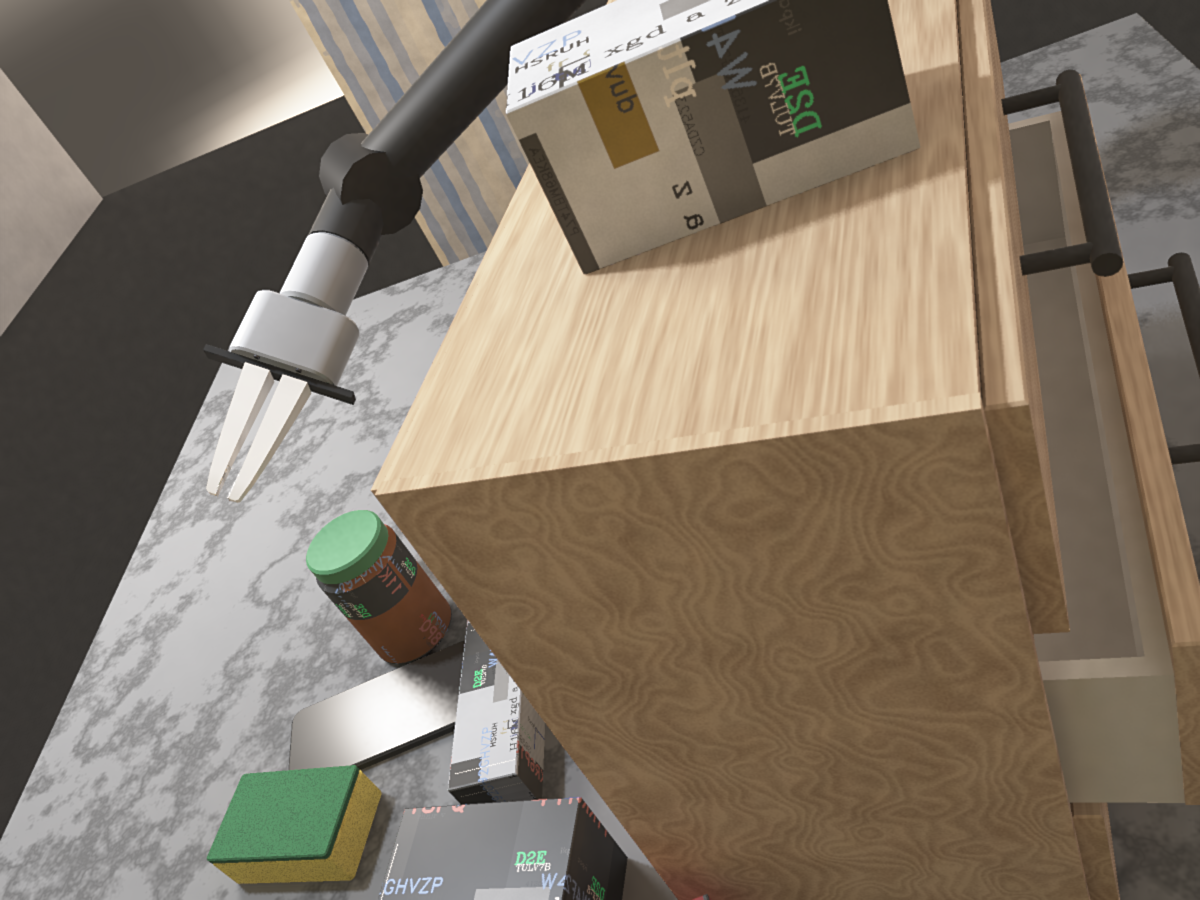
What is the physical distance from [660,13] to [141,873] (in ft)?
2.321

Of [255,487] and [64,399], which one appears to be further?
[64,399]

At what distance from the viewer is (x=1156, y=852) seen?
1.715 ft

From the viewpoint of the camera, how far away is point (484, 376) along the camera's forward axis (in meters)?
0.394

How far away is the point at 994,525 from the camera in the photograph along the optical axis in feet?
1.029

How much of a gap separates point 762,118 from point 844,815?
0.954ft

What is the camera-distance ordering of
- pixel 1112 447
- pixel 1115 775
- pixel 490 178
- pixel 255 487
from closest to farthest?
pixel 1115 775
pixel 1112 447
pixel 255 487
pixel 490 178

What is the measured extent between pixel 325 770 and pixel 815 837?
38.3 cm

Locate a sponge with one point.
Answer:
(296, 826)

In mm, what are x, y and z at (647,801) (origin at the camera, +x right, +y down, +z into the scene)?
(22, 161, 484)

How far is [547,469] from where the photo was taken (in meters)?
0.338

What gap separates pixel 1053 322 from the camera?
24.99 inches

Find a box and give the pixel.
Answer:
(702,112)

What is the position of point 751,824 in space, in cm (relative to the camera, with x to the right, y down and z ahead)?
(6.9, 17.0, 47.9)

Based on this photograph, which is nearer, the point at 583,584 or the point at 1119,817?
the point at 583,584

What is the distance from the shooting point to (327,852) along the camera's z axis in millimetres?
676

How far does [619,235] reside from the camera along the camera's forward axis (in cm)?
40.8

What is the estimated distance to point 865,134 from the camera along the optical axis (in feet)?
1.264

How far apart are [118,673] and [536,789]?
1.599 feet
